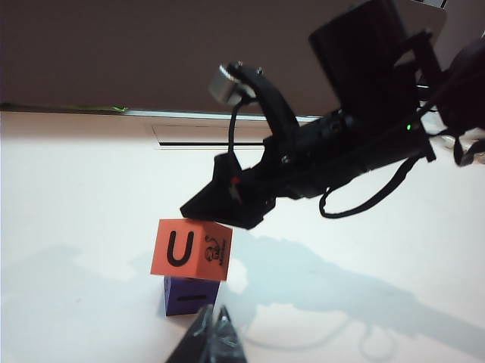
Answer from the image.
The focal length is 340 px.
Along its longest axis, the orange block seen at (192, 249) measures 73 millimeters.
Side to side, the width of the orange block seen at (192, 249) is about 52 millimeters.
